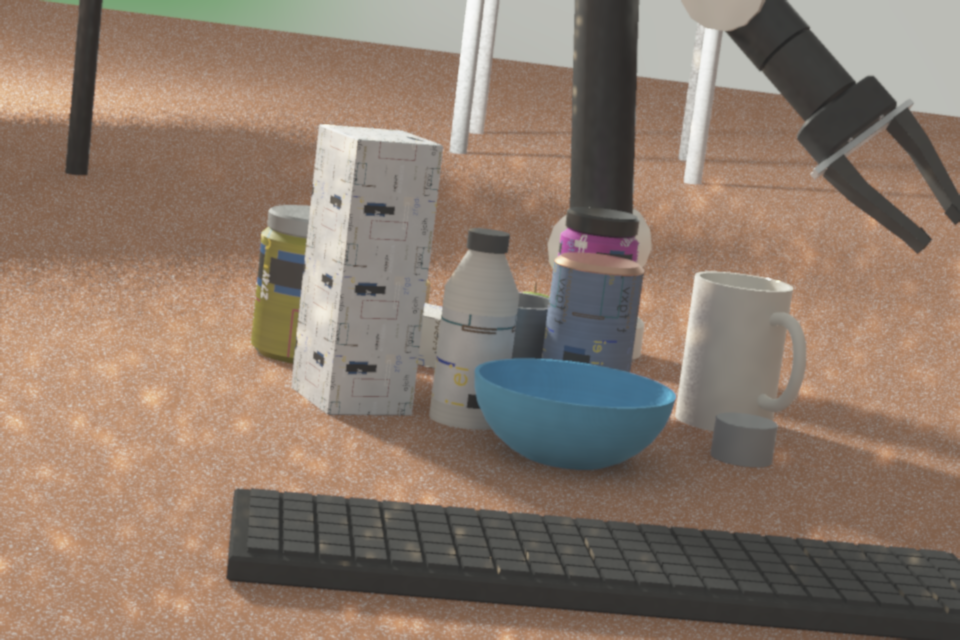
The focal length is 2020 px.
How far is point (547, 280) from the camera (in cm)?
212.1
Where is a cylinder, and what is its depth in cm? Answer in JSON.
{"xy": [744, 440], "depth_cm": 142.3}
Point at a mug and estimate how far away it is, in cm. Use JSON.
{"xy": [738, 349], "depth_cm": 151.0}
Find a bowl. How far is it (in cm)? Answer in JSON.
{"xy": [571, 423], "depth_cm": 131.7}
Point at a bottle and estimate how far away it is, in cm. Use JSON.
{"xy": [473, 327], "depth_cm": 142.4}
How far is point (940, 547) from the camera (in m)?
1.281
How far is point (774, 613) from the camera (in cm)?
107.9
